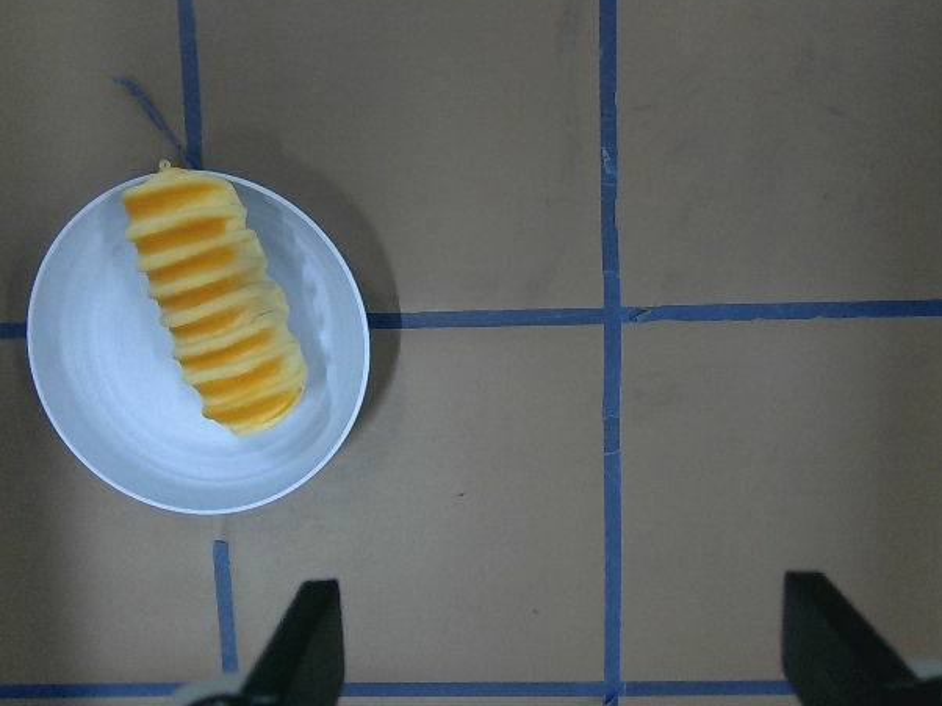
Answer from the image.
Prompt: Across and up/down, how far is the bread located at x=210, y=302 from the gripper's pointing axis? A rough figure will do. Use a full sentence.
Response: The sideways and vertical offset from the gripper's axis to the bread located at x=210, y=302 is 17 cm left and 5 cm up.

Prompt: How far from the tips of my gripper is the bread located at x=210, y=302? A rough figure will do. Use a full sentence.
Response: The gap between the jaw tips and the bread located at x=210, y=302 is about 29 cm.

